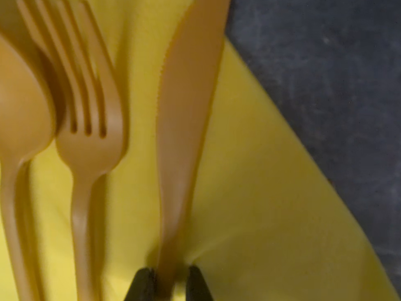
### Need depth of the smooth serrated knife at x=187, y=116 from the camera. Measure in cm. A rough figure will do. Spell it out.
seven centimetres

### is the spot at pixel x=96, y=268 further away than 20 centimetres from cam
(yes/no)
no

### Tell me the distance from the camera to the spot at pixel x=290, y=255. Measure in cm. A rough figure will do. Spell it out.
nine centimetres

### For this photo, is the spot at pixel x=384, y=72 or the spot at pixel x=243, y=251 closer to the camera?
the spot at pixel x=384, y=72

### How far from the camera would you say the spot at pixel x=381, y=200 is, in cm? A rough figure will do. Spell it out.
eight centimetres

